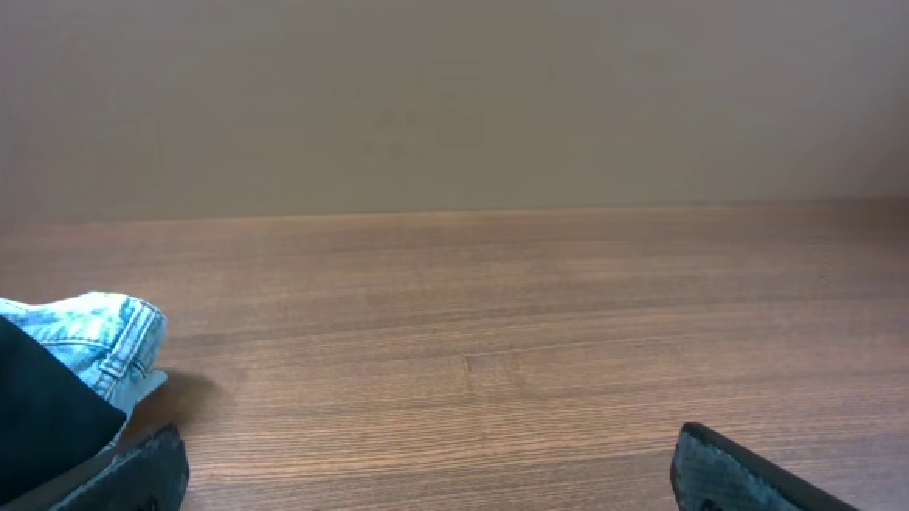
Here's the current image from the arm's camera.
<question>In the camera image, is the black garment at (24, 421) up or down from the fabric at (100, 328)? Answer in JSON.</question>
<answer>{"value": "down"}</answer>
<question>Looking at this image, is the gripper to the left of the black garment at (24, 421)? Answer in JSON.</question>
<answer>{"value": false}</answer>
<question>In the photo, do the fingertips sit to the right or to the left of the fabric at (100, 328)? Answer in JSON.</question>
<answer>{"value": "right"}</answer>
